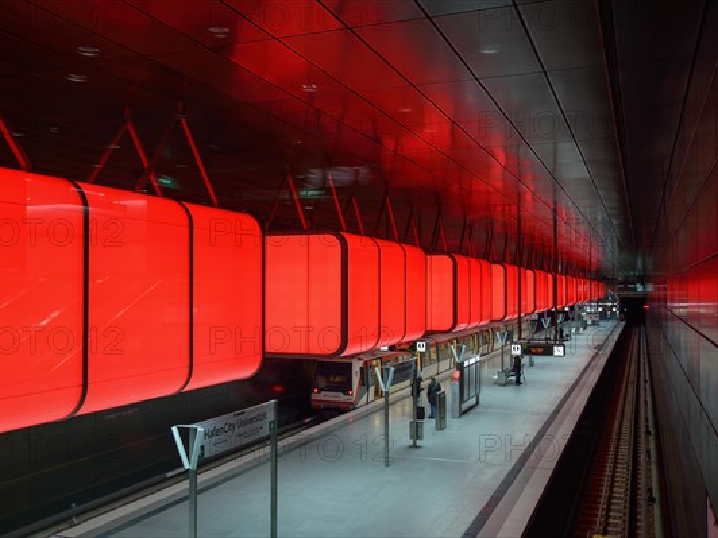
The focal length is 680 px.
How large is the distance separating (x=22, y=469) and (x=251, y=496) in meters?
5.89

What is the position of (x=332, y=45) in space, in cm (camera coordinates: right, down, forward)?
(-15, -130, 398)

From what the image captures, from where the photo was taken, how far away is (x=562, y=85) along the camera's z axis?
4.85 m

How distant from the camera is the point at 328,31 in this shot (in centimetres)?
376

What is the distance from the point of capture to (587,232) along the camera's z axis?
18051mm

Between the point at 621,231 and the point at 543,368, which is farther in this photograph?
the point at 543,368

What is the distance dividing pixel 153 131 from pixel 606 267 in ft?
123

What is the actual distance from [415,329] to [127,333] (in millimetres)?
4350

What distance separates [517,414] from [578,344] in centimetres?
2515

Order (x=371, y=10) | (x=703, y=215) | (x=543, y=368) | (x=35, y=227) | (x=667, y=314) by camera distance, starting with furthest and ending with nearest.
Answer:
(x=543, y=368) > (x=667, y=314) > (x=703, y=215) > (x=371, y=10) > (x=35, y=227)

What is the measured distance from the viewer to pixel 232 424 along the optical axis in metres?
6.12

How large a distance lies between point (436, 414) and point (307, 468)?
4.36m

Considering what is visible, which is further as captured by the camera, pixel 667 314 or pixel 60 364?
pixel 667 314

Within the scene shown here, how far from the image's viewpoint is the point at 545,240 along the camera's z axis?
794 inches

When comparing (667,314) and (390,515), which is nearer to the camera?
(390,515)

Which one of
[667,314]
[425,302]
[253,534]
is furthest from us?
[667,314]

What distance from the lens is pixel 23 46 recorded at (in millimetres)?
4132

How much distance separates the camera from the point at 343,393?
71.1ft

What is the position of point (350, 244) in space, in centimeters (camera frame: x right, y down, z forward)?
(-7, -19, 540)

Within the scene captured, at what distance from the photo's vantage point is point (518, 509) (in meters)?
9.72

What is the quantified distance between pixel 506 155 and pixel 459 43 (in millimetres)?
3951

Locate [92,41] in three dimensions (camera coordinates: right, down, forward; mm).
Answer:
(-1561, -1335, 3969)

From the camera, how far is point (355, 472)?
11.9 m
